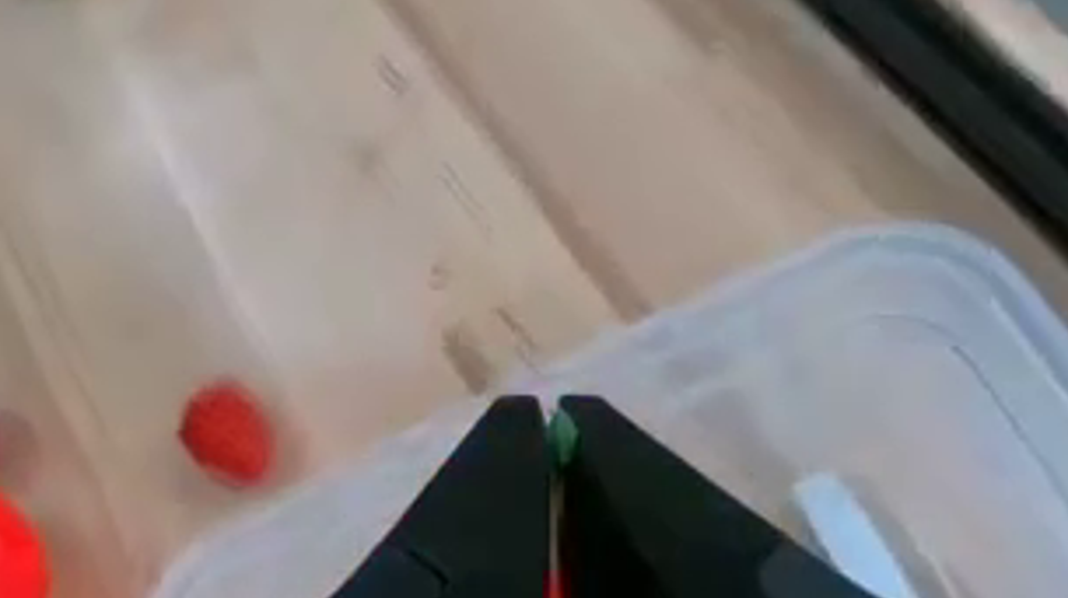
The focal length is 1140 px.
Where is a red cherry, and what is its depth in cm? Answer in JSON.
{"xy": [225, 421], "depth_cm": 30.2}
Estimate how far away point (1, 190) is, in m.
0.384
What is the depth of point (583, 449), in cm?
9.1
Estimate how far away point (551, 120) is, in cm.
34.1
